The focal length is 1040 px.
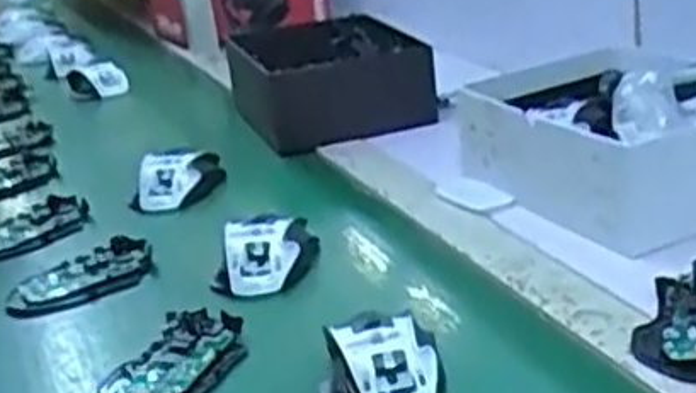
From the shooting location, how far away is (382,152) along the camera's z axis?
1087mm

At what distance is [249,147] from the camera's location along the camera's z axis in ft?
3.65

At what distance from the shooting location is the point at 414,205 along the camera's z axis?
91.8 cm

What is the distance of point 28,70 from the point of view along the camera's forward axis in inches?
64.17

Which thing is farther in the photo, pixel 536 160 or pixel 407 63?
pixel 407 63

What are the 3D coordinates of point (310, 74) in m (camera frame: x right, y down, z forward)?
(-0.039, -0.129, 1.106)

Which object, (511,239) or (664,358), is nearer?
(664,358)

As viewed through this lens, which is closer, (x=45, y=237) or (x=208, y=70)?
(x=45, y=237)

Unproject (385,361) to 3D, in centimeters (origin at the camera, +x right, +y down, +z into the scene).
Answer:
(2.2, 9.9, 62.3)

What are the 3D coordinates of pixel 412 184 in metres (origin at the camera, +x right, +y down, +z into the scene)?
(0.059, -0.011, 0.952)

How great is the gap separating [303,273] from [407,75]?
38.0 cm

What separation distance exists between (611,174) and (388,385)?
0.26 metres

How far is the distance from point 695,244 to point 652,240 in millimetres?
33

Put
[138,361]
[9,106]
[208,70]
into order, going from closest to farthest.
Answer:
[138,361] → [9,106] → [208,70]

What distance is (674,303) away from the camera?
66.2cm

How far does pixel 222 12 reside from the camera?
1.59 metres

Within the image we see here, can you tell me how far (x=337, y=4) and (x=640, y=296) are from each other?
92.6cm

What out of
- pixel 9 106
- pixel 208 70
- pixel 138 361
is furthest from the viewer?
pixel 208 70

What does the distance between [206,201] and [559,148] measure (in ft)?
1.20

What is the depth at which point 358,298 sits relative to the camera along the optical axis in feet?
2.53

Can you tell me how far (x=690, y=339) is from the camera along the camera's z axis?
2.050 ft

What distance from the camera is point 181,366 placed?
2.235 ft

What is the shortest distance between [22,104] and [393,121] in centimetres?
59.6
